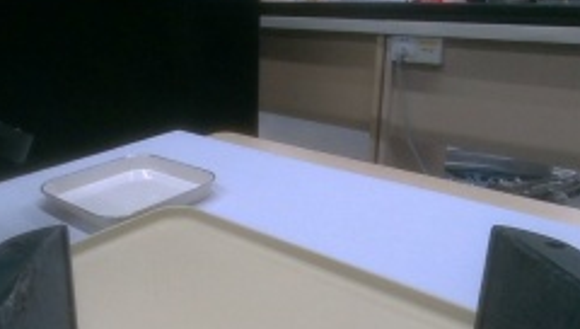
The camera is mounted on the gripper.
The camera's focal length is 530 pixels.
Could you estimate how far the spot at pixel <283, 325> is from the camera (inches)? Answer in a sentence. The range from the camera to the spot at pixel <283, 325> is 13.9 inches.
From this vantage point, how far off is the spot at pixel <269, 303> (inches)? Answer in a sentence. Looking through the camera, the spot at pixel <269, 303> is about 14.9 inches away.
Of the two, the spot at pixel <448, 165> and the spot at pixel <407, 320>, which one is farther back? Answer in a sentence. Ranking the spot at pixel <448, 165> and the spot at pixel <407, 320> by depth, the farther comes out as the spot at pixel <448, 165>.
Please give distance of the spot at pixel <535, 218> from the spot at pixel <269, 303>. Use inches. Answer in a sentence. distance from the spot at pixel <535, 218> to the spot at pixel <269, 303> is roughly 11.3 inches
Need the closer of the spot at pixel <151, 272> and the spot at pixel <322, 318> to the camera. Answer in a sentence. From the camera's viewpoint, the closer of the spot at pixel <151, 272> and the spot at pixel <322, 318> is the spot at pixel <322, 318>.
